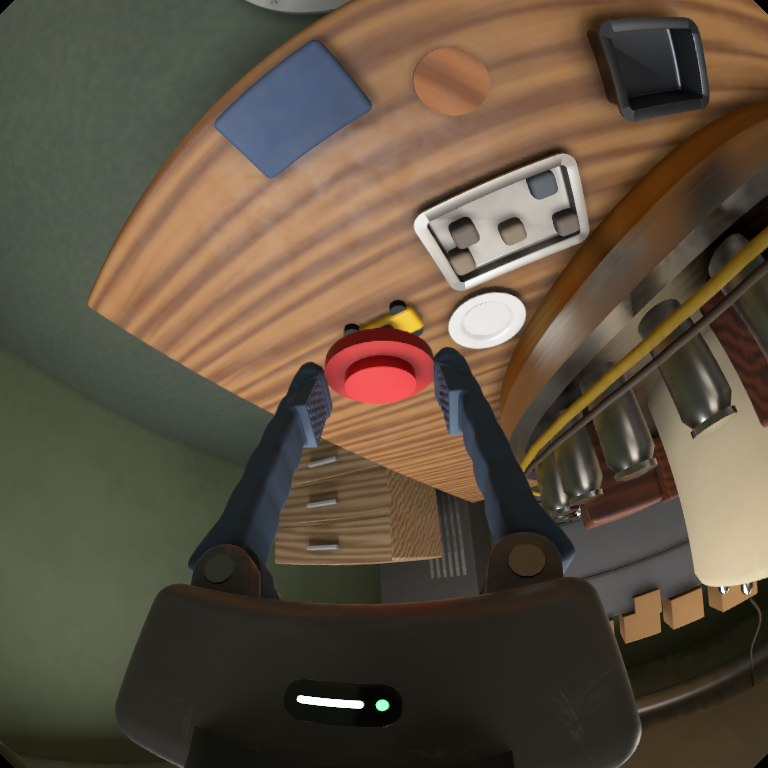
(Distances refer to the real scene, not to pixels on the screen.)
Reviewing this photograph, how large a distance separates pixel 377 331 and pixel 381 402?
49 millimetres

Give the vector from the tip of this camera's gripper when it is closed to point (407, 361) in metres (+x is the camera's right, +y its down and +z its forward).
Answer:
(0.014, -0.011, -0.014)

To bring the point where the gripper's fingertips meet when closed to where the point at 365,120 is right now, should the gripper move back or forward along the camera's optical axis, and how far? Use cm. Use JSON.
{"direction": "forward", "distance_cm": 8.1}

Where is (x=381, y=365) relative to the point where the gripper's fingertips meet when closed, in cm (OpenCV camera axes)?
(0.0, -0.8, -2.3)

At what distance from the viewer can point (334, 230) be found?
377 millimetres

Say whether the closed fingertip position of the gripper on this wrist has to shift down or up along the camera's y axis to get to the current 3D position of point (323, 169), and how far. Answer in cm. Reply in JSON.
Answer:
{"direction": "up", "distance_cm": 24.3}

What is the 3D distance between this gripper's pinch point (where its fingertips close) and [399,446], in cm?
84.1

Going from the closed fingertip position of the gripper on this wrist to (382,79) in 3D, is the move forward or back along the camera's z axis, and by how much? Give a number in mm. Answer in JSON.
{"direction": "forward", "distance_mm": 42}

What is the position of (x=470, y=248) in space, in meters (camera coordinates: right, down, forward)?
(0.120, -0.187, 0.406)

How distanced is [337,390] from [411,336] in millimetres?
56

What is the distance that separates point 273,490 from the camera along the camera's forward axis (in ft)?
0.356

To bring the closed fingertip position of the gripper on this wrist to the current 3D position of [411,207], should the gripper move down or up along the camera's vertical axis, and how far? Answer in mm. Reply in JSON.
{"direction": "up", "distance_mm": 217}

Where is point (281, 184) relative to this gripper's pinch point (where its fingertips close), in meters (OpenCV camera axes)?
(-0.119, -0.233, 0.137)

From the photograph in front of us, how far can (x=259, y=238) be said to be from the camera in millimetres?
373

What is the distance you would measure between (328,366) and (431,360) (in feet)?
0.174

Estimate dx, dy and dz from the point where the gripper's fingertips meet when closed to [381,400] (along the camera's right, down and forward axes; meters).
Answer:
(0.000, 0.010, 0.005)

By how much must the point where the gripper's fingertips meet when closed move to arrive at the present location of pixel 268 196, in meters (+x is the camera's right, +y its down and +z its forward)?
(-0.137, -0.225, 0.147)

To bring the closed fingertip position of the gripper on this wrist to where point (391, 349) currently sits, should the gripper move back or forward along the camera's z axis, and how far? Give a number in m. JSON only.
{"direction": "back", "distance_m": 0.023}

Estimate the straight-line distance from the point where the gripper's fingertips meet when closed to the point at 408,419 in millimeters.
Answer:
670

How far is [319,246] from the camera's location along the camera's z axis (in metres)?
0.396
